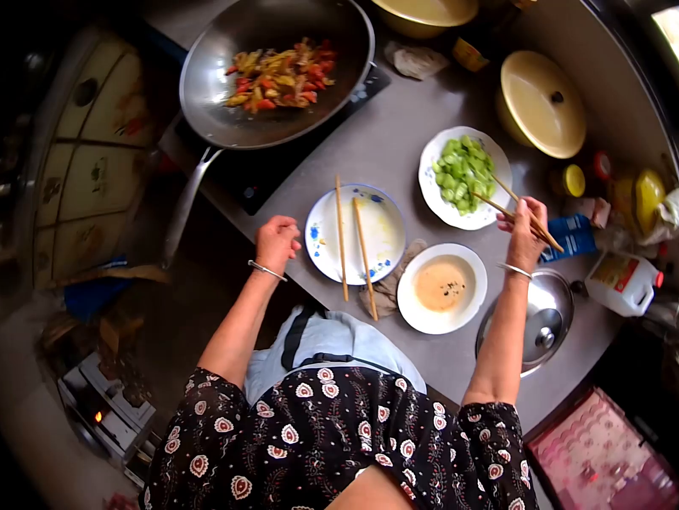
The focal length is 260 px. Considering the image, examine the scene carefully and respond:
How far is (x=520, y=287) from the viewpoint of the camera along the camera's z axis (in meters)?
0.304

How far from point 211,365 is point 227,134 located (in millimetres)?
353

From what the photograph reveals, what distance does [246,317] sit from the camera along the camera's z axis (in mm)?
358

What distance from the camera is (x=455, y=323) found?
1.668 feet

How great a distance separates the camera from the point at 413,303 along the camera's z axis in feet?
1.665

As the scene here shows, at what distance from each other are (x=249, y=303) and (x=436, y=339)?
404mm

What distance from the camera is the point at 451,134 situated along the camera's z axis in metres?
0.427

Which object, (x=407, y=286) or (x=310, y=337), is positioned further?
(x=407, y=286)

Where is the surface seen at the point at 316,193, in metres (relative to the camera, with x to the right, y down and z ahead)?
(-0.046, -0.120, 0.504)

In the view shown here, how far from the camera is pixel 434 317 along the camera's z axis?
510 mm

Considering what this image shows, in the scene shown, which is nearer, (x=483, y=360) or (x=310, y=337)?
(x=483, y=360)

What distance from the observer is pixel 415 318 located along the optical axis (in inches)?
20.03

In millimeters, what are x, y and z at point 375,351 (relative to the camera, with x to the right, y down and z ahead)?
(55, 155, 398)

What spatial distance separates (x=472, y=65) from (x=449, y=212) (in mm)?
321

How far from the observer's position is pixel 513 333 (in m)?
0.302

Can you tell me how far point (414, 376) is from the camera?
1.348 ft

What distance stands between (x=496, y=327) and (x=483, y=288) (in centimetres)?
19.5

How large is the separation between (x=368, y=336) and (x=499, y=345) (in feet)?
0.696

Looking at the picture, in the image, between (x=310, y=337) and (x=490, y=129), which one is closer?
(x=310, y=337)

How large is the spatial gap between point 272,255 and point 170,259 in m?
0.177

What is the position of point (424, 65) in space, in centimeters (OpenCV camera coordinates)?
(16.1, -37.9, 40.2)
